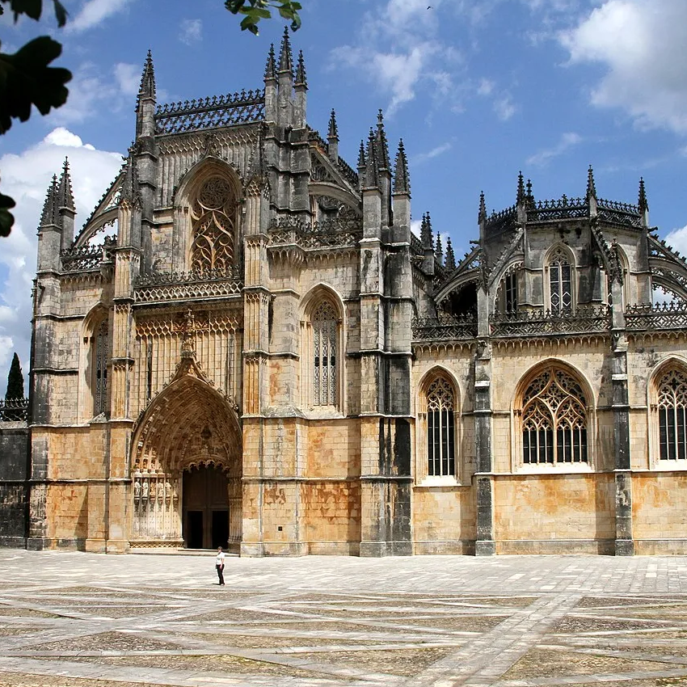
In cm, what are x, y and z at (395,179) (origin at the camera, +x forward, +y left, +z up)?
(3618, -199, 625)

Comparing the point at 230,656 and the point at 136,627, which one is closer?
the point at 230,656

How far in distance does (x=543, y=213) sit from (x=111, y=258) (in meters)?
19.5

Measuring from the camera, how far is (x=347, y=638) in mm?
14453

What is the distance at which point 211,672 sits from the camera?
38.5 feet

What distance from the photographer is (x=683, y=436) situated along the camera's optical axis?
108 ft

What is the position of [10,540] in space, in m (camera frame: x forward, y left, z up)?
(38.67, 13.58, -8.03)

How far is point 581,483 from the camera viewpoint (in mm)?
33092

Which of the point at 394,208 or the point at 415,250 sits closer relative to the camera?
the point at 394,208

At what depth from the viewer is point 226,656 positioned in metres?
12.9

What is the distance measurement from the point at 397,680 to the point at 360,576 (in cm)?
1446

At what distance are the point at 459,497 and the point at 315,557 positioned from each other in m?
5.57

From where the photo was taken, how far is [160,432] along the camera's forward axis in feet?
120

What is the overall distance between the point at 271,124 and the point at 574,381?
1523 centimetres

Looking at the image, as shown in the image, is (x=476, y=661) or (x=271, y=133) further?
(x=271, y=133)

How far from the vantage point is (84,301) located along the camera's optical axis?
3869 cm

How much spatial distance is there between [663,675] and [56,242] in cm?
3305

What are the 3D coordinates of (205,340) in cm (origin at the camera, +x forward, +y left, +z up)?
(3605, 524, 11)

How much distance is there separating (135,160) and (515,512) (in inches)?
816

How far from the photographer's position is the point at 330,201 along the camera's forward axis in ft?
138

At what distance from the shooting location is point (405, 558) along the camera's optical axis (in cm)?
3233

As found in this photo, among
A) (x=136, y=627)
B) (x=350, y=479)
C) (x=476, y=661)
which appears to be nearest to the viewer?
(x=476, y=661)

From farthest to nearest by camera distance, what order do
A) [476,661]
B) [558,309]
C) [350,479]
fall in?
1. [558,309]
2. [350,479]
3. [476,661]
